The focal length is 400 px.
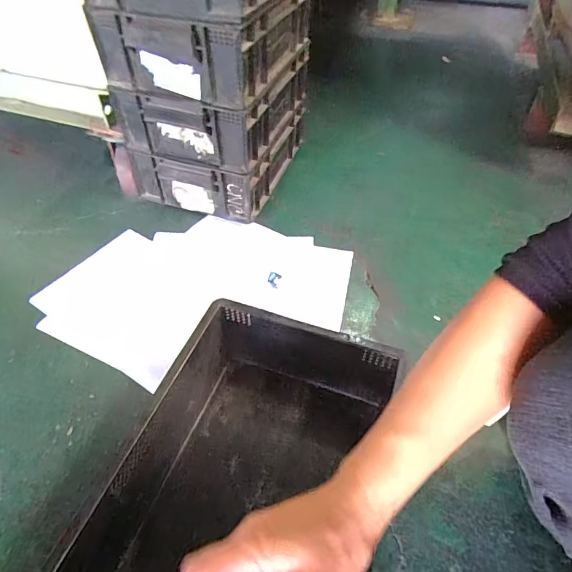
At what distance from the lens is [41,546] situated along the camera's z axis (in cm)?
42.6

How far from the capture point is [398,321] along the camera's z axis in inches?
24.75

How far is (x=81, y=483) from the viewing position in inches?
18.56

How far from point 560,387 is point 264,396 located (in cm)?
39.1

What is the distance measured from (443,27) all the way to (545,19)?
0.750m

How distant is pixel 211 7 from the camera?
0.506m

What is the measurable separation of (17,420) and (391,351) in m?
0.490

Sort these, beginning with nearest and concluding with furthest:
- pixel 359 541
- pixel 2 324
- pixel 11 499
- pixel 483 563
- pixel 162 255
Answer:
pixel 359 541 → pixel 483 563 → pixel 11 499 → pixel 2 324 → pixel 162 255

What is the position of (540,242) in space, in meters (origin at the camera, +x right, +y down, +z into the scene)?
(0.172, -0.029, 0.270)

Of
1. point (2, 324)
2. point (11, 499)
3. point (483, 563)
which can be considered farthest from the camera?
point (2, 324)

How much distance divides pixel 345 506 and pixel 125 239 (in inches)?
25.63

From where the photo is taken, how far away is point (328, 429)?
0.518 m

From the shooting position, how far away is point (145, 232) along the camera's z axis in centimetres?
77.0

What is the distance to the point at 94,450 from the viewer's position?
19.56 inches

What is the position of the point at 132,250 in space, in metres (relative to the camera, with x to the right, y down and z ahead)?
(-0.284, -0.066, 0.739)

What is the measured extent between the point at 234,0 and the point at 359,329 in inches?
18.57

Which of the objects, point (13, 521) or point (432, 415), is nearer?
point (432, 415)

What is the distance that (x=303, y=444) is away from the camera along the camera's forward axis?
20.03 inches

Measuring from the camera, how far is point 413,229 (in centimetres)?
80.1

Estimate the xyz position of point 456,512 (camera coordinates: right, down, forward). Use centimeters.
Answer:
(19.2, 25.5, 45.0)

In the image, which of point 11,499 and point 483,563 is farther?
point 11,499

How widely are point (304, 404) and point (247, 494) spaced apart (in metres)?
0.128

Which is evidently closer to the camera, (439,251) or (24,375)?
(24,375)
